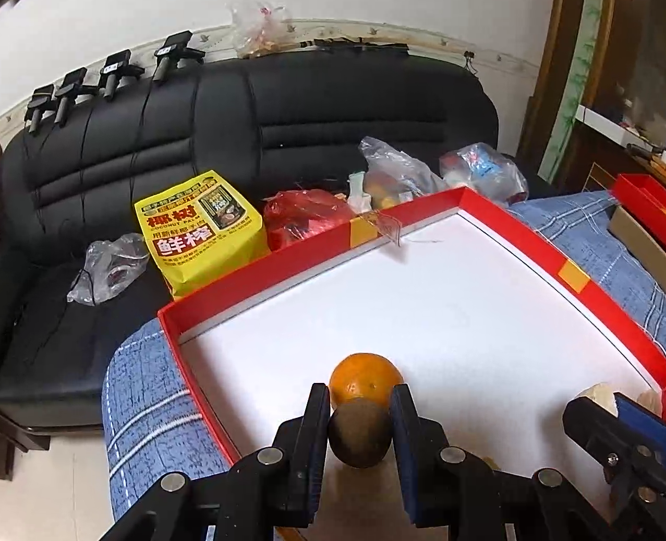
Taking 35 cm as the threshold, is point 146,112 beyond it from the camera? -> yes
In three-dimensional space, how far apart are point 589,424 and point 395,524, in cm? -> 9.2 cm
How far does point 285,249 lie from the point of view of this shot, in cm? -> 17.8 cm
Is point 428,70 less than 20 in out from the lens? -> no
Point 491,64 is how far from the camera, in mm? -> 1085 mm
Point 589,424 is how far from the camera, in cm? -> 8.7 cm
